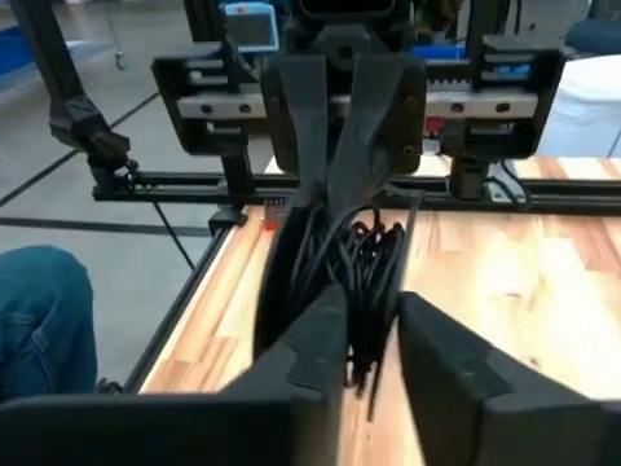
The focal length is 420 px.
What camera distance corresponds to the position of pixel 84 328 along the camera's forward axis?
751mm

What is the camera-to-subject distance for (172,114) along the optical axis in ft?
0.669

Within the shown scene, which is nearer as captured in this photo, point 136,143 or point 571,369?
point 571,369

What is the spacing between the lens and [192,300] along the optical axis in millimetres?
537

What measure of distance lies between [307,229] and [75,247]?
2164 millimetres

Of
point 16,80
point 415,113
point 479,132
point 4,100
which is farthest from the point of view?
point 4,100

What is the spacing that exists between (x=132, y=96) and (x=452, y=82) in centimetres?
384.4

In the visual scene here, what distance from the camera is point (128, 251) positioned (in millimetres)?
1920

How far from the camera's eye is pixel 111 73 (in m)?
4.138

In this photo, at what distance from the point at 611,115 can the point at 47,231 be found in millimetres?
2503

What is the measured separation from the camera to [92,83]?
12.822 feet

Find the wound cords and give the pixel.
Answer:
(370, 280)

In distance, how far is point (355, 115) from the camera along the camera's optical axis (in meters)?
0.143

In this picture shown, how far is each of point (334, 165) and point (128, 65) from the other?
488.1 cm

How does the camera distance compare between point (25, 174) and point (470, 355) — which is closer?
point (470, 355)

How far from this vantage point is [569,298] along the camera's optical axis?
47.4 centimetres

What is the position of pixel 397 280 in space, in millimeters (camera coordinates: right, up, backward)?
(22, -12, -105)

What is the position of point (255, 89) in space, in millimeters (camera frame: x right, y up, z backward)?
(-25, 67, -197)
